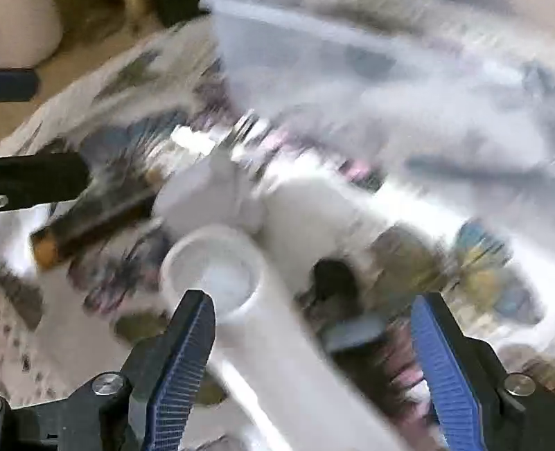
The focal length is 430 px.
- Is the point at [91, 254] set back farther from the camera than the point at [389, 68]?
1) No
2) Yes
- 2
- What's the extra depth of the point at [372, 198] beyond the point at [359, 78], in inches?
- 1.1 inches.
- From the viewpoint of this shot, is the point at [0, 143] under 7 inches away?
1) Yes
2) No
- 2
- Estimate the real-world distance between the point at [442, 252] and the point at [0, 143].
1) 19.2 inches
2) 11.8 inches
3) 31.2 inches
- 2
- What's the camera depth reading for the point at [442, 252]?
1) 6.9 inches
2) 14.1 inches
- 1
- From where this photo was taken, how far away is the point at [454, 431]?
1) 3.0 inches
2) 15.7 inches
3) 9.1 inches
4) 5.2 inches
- 1
